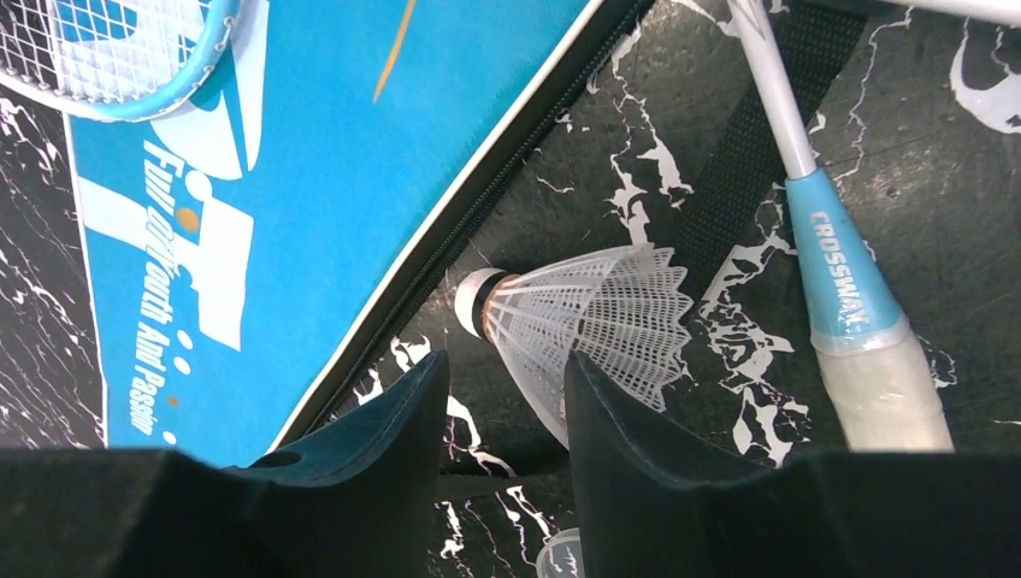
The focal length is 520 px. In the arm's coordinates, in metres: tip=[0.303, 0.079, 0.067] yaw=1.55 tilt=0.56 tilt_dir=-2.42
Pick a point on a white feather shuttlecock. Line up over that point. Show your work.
White feather shuttlecock: pixel (601, 304)
Where the gripper would land: (527, 336)
Offset right in the picture ~ 0.021 m
Offset up in the picture ~ 0.011 m
Picture right, in the arm's axes = (cos(yaw), sin(yaw)) = (cos(1.55), sin(1.55)) = (0.021, 1.000)
Picture up, in the arm's axes = (-sin(yaw), cos(yaw)) = (-1.000, 0.021)
Move = offset right * picture right + offset up * picture up = 0.021 * (0.021, 1.000) + 0.011 * (-1.000, 0.021) = (-0.011, 0.021) m
New position = tip + move = (0.303, 0.079) + (-0.011, 0.021) = (0.292, 0.100) m
Length of the move = sqrt((-0.011)**2 + 0.021**2) = 0.024 m
Lined up to begin with (within 0.02 m)? 0.024 >= 0.02, so no
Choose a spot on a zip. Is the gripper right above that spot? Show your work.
Zip: pixel (448, 252)
Where the gripper would land: (527, 336)
Offset right in the picture ~ -0.045 m
Offset up in the picture ~ 0.009 m
Picture right, in the arm's axes = (cos(yaw), sin(yaw)) = (cos(1.55), sin(1.55)) = (0.021, 1.000)
Picture up, in the arm's axes = (-sin(yaw), cos(yaw)) = (-1.000, 0.021)
Move = offset right * picture right + offset up * picture up = -0.045 * (0.021, 1.000) + 0.009 * (-1.000, 0.021) = (-0.010, -0.045) m
New position = tip + move = (0.303, 0.079) + (-0.010, -0.045) = (0.293, 0.034) m
Length of the move = sqrt((-0.010)**2 + (-0.045)**2) = 0.046 m
Lined up (within 0.02 m)? 0.046 >= 0.02, so no
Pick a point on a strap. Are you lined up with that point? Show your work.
Strap: pixel (820, 30)
Where the gripper would land: (527, 336)
Offset right in the picture ~ 0.064 m
Offset up in the picture ~ 0.086 m
Picture right, in the arm's axes = (cos(yaw), sin(yaw)) = (cos(1.55), sin(1.55)) = (0.021, 1.000)
Picture up, in the arm's axes = (-sin(yaw), cos(yaw)) = (-1.000, 0.021)
Move = offset right * picture right + offset up * picture up = 0.064 * (0.021, 1.000) + 0.086 * (-1.000, 0.021) = (-0.085, 0.066) m
New position = tip + move = (0.303, 0.079) + (-0.085, 0.066) = (0.218, 0.145) m
Length of the move = sqrt((-0.085)**2 + 0.066**2) = 0.108 m
Lined up (within 0.02 m)? 0.108 >= 0.02, so no
